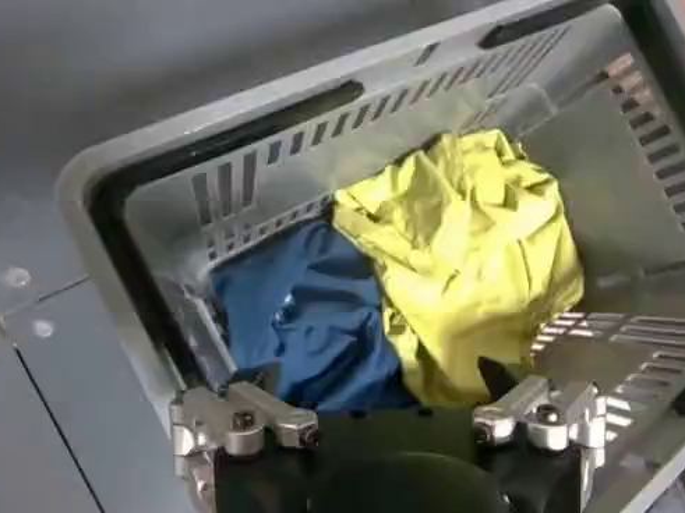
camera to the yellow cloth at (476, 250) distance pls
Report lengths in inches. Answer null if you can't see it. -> 15.8 inches.
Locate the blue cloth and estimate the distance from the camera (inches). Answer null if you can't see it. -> (299, 314), 15.5 inches
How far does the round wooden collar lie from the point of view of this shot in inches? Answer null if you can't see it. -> null
